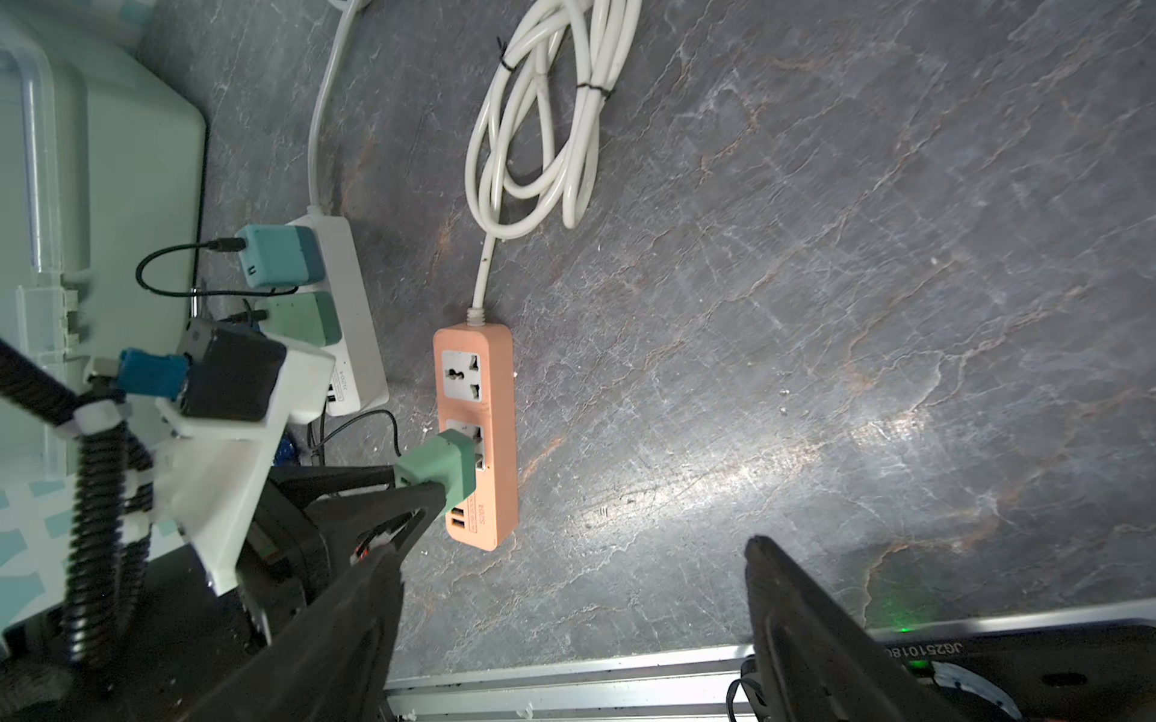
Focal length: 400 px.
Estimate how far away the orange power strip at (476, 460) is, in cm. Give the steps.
Actual size ≈ 16.0 cm
Endpoints: (472, 326), (480, 547)
Size in the image = √((480 − 472)² + (547 − 326)²) = 221 px
Depth = focal length × actual size ÷ size in the image = 400 × 16.0 ÷ 221 = 29.0 cm
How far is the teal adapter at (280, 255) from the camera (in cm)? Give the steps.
Actual size ≈ 4.4 cm
Endpoints: (278, 225), (282, 286)
Size in the image = √((282 − 278)² + (286 − 225)²) = 61 px
Depth = focal length × actual size ÷ size in the image = 400 × 4.4 ÷ 61 = 28.9 cm
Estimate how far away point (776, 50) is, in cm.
20.9
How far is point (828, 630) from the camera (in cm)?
6.8
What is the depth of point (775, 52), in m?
0.209
